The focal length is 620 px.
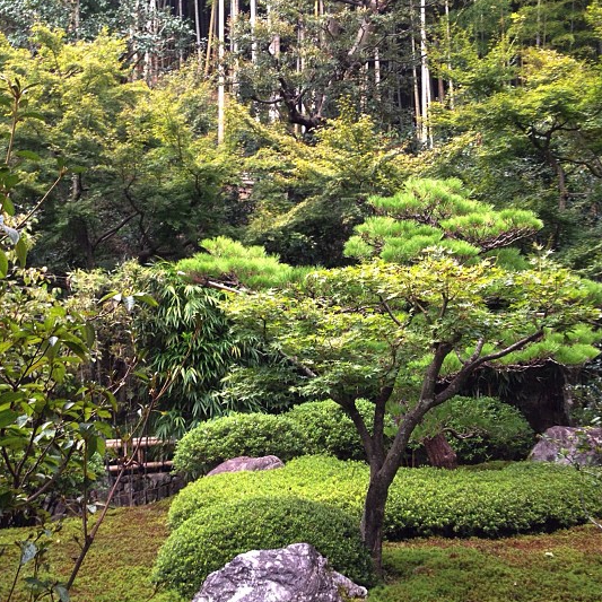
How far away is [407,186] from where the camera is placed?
11.9ft

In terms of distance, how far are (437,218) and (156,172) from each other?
4160 mm

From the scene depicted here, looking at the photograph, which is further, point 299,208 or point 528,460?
point 299,208

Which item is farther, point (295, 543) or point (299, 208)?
point (299, 208)

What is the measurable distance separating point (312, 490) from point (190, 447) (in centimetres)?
136

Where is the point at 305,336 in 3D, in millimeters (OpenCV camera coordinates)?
(22, 167, 2985)

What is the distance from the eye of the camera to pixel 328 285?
3.08 metres

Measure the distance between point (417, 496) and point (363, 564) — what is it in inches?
47.5

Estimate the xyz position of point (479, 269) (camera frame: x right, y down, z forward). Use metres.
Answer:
(0.76, -0.14, 2.64)

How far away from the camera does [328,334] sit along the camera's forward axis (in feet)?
9.54

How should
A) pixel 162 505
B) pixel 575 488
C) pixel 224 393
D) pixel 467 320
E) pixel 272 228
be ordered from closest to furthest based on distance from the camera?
pixel 467 320 < pixel 224 393 < pixel 575 488 < pixel 162 505 < pixel 272 228

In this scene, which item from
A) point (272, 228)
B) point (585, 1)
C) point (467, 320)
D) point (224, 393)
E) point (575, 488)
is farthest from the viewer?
point (585, 1)

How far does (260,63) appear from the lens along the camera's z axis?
31.3ft

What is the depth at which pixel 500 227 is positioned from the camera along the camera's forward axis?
3429 mm

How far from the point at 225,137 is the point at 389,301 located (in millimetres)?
6172

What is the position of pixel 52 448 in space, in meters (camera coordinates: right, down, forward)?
(-0.46, 0.28, 1.18)

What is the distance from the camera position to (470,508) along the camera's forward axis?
4010mm

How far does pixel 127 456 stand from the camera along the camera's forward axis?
1.37 metres

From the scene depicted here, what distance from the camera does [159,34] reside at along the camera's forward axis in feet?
38.1

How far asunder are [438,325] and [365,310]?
0.64m

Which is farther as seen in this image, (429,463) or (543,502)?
(429,463)

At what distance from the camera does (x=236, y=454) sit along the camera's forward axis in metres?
5.13

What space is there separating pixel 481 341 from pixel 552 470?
2.49m
